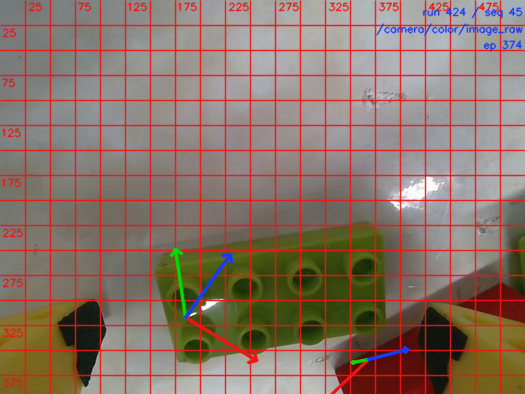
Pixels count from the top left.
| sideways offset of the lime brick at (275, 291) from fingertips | 0.4 centimetres right |
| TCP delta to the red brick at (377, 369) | 3.7 centimetres right, 2.0 centimetres down, 0.2 centimetres back |
